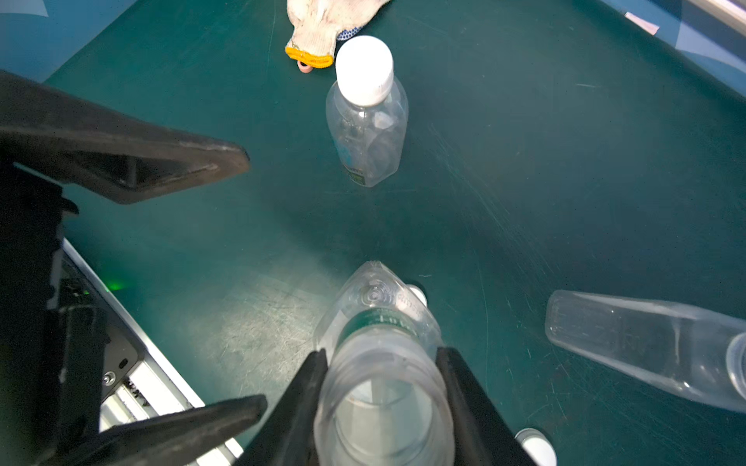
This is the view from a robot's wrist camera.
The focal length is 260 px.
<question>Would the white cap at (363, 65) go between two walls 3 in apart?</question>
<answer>Yes.</answer>
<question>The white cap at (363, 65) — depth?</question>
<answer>7.0 in.</answer>
